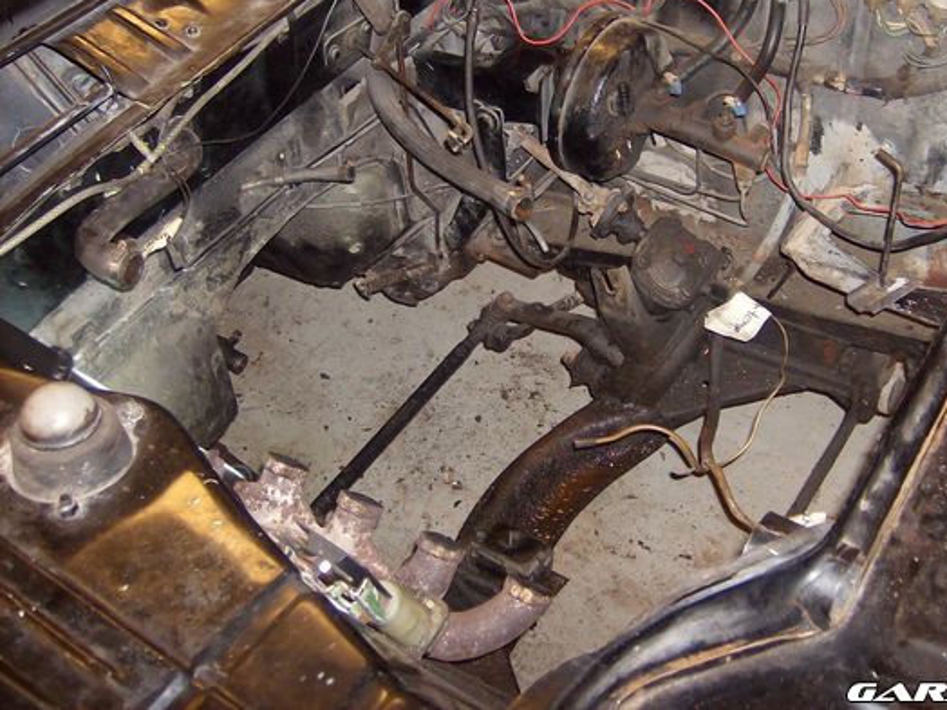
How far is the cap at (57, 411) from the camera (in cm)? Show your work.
Edge pixels: (17, 415), (100, 414)
True span ≈ 5.7 cm
Span in the image = √((100 - 17)² + (415 - 414)²) = 83 px
Focal length ≈ 1200 px
Depth = focal length × true span / span in the image = 1200 × 5.7 / 83 = 82.4 cm
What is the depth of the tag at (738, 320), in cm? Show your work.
Edge pixels: (712, 308), (753, 338)
True span ≈ 5.9 cm
Span in the image = √((753 - 712)² + (338 - 308)²) = 51 px
Depth = focal length × true span / span in the image = 1200 × 5.9 / 51 = 138.8 cm
